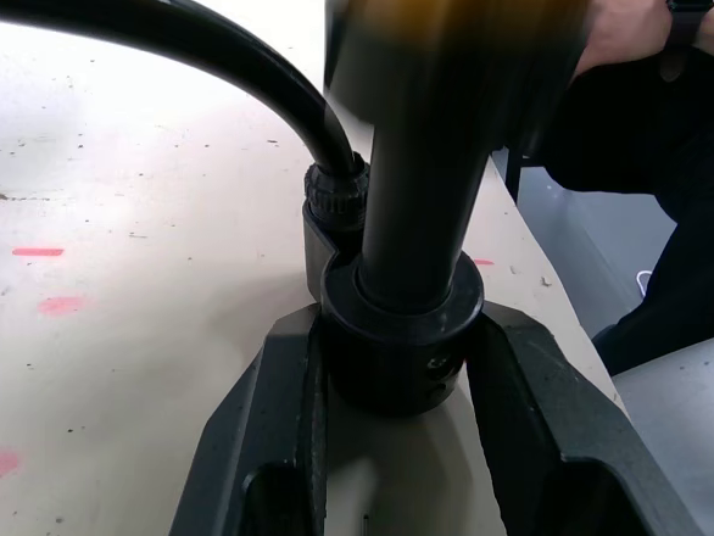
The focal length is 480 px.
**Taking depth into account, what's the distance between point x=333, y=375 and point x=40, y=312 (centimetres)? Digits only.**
6

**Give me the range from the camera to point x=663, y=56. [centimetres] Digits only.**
42

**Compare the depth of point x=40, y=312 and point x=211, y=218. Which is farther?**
point x=211, y=218

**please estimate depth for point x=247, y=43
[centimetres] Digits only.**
6

